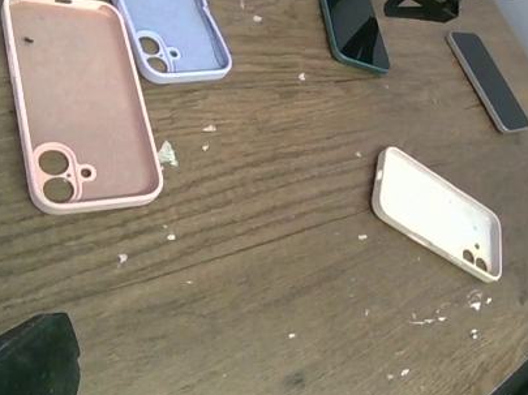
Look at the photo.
Is the gripper going to be short of the white phone case at x=413, y=200 even after moving 0.65 m in the direction it points? True or false?
false
how far is the white phone case at x=413, y=200 off the gripper centerline, left or right? Tell me briefly.
Probably 0.093 m to the right.
